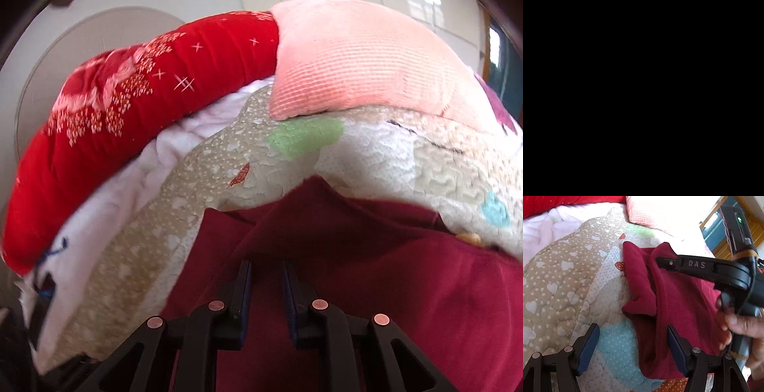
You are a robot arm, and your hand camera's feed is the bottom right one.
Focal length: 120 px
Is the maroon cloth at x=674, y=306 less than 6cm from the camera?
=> no
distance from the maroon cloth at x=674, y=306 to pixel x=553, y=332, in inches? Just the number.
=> 5.5
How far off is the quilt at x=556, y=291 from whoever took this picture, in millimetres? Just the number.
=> 101
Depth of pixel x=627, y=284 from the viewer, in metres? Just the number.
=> 0.168
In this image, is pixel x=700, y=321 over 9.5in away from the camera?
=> no
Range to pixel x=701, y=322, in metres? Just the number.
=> 0.160
